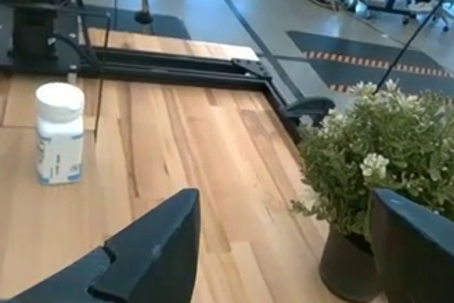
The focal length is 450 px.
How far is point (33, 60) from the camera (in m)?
0.629
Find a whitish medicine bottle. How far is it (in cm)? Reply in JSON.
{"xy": [58, 97], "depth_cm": 38.6}
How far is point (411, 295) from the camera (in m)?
0.084
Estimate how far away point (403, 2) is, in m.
4.947
